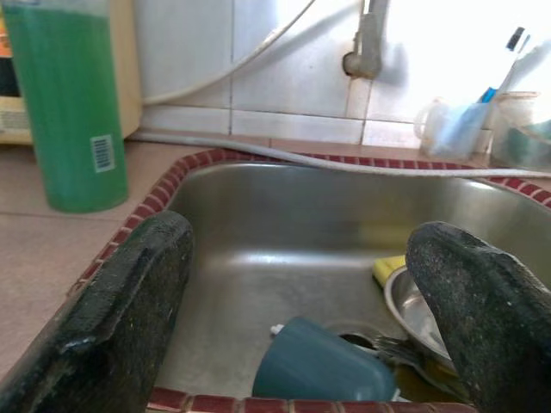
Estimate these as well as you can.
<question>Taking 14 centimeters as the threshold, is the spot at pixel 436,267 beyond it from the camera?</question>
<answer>no</answer>
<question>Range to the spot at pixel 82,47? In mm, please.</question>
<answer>220 millimeters</answer>
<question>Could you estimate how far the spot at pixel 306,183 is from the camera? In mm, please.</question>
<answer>436 millimeters</answer>
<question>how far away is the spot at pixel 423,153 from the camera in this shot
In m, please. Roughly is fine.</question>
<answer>0.48 meters</answer>
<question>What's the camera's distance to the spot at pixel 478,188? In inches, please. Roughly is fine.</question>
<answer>17 inches</answer>
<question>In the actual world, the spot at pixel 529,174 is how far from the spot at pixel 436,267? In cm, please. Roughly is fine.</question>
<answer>43 centimeters</answer>
